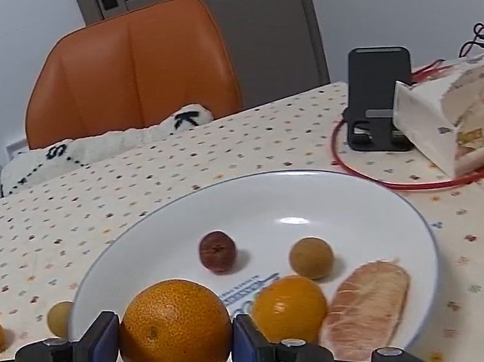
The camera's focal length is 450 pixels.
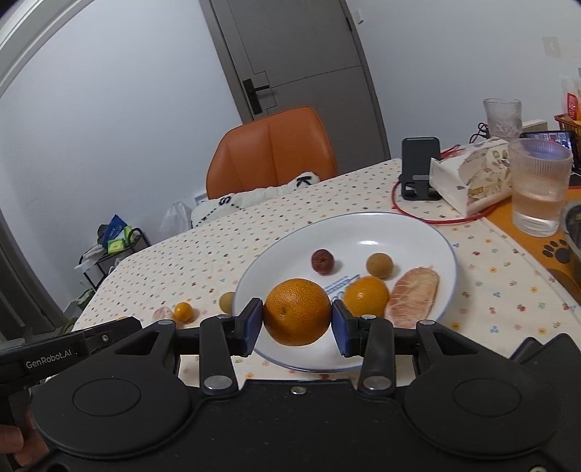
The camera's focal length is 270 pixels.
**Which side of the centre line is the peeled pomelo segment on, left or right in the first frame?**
Right

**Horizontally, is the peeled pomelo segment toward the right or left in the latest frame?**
Right

